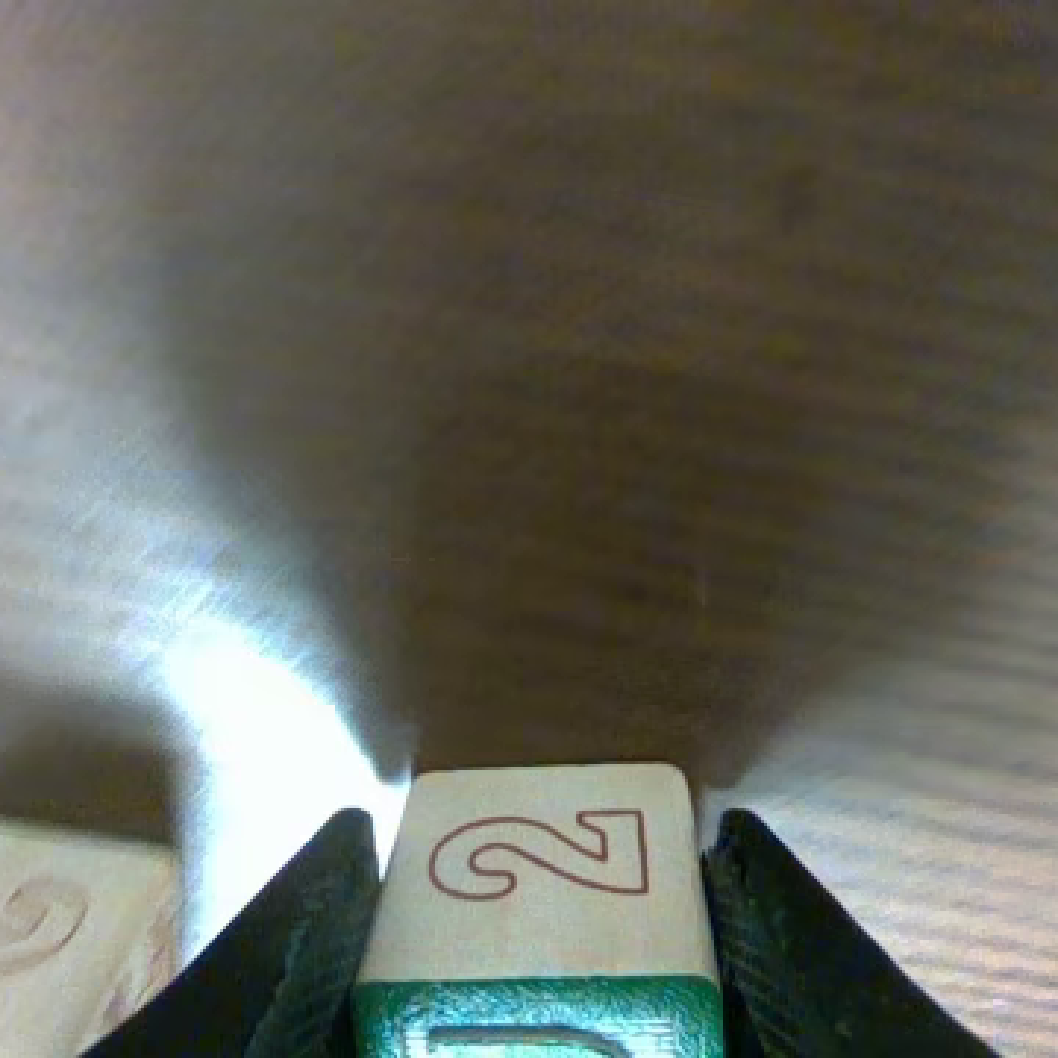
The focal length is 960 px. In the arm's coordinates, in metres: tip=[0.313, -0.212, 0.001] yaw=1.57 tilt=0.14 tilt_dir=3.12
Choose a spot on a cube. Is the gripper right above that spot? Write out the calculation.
Cube: pixel (539, 950)
Going straight down, the gripper lands at: (521, 868)
Gap right in the picture ≈ 0.001 m
Gap up in the picture ≈ 0.007 m, ignoring height (the point only appears below the landing spot because of the viewpoint)
Picture right, in the arm's axes = (cos(yaw), sin(yaw)) = (cos(1.57), sin(1.57)) = (0.001, 1.000)
Picture up, in the arm's axes = (-sin(yaw), cos(yaw)) = (-1.000, 0.001)
Move = gap right · picture right + gap up · picture up = 0.001 · (0.001, 1.000) + 0.007 · (-1.000, 0.001) = (-0.007, 0.001) m
Target = tip + move = (0.313, -0.212) + (-0.007, 0.001) = (0.306, -0.211) m
Length of the move = √((-0.007)² + 0.001²) = 0.007 m
Lined up (within 0.02 m)? 0.007 < 0.02, so yes
